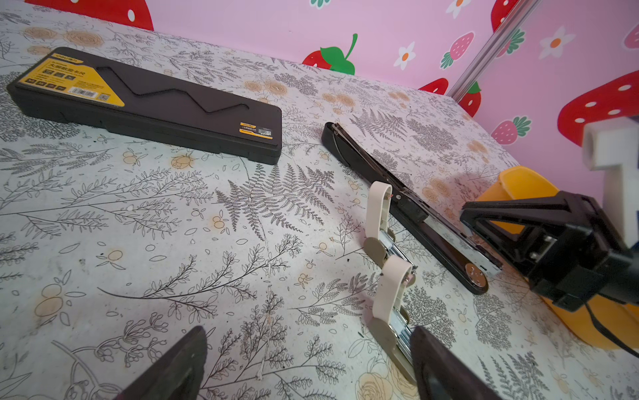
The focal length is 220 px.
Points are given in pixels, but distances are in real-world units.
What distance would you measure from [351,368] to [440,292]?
0.140 m

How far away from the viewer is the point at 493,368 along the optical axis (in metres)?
0.224

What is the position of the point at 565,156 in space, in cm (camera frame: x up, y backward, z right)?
(12.1, -54.6, 62.6)

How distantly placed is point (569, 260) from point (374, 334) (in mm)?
188

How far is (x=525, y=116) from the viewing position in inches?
23.97

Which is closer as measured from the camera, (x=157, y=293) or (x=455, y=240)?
(x=157, y=293)

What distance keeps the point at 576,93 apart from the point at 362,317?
74.6 centimetres

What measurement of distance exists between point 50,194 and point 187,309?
146mm

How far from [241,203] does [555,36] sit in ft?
2.772

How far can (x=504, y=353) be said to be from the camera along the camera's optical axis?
0.782 ft

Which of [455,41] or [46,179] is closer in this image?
[46,179]

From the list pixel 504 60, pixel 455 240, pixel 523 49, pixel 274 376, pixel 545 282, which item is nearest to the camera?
pixel 274 376

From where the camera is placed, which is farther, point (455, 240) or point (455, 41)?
point (455, 41)

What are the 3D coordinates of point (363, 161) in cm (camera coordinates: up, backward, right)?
(6.0, -30.3, 7.2)

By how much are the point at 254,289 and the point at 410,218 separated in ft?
0.674

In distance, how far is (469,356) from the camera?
223 mm

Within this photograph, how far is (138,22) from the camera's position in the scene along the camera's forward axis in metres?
0.383

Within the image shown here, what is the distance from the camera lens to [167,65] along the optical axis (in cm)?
32.9

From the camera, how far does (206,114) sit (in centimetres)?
25.8

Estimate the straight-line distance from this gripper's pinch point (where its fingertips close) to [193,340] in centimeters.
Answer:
4.4

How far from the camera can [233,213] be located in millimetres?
226

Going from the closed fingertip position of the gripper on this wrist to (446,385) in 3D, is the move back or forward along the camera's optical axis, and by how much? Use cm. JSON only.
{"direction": "back", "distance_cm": 2.5}

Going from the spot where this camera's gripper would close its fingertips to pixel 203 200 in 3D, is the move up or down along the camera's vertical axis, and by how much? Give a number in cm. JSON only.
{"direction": "up", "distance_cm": 5.9}

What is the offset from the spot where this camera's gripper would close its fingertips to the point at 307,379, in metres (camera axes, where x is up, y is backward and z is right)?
(-0.069, -0.074, -0.001)

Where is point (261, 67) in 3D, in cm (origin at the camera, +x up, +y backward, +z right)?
(24.8, -41.7, -9.1)

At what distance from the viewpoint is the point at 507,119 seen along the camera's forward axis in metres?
0.644

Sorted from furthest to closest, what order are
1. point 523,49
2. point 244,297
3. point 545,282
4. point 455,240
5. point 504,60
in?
point 504,60 → point 523,49 → point 455,240 → point 545,282 → point 244,297
